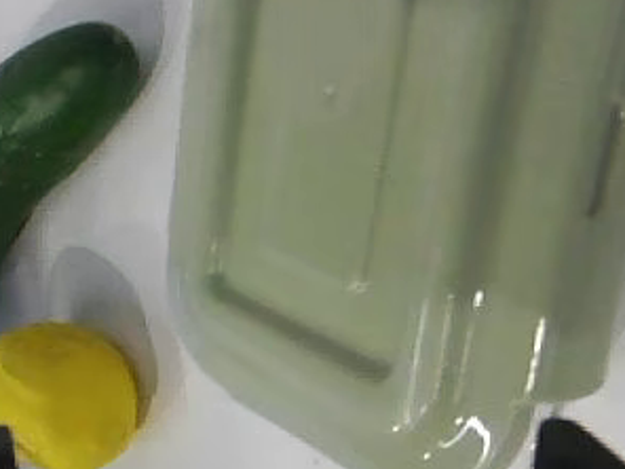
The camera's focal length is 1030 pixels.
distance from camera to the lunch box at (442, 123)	6.9 in.
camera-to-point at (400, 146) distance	7.2 in.
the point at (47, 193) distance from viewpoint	14.5 in.
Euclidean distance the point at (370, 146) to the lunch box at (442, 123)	0.7 in.
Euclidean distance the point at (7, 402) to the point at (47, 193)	3.0 in.
